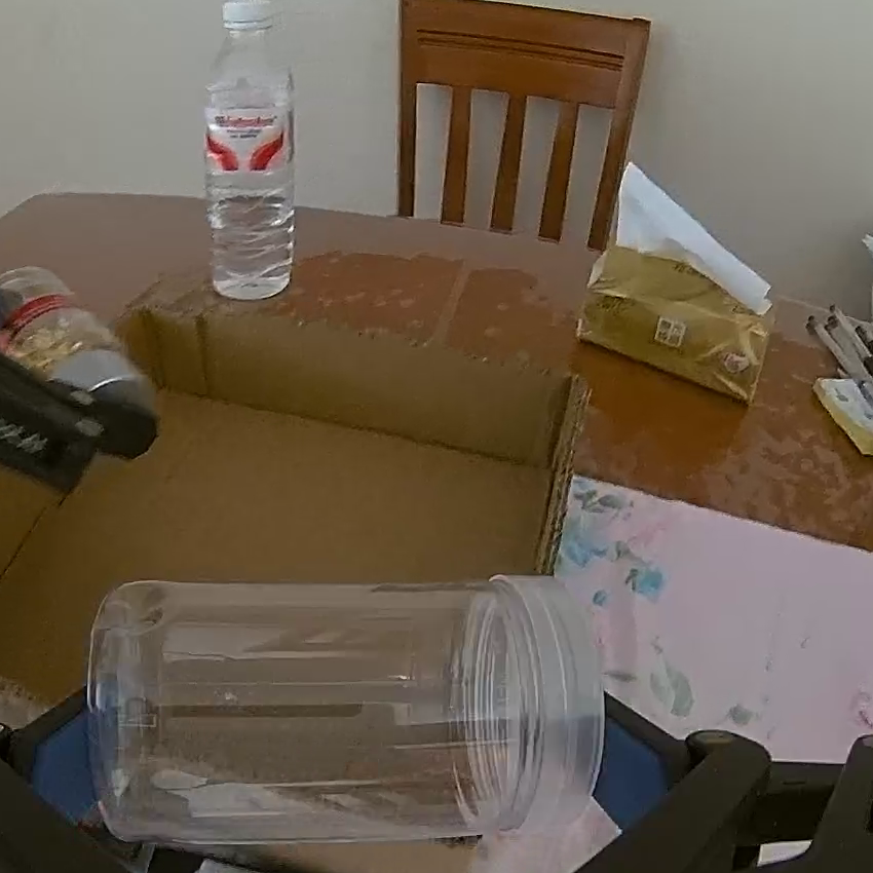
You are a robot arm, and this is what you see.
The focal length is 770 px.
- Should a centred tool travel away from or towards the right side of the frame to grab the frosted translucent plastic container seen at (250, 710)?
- away from
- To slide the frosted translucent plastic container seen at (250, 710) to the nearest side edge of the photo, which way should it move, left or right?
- left
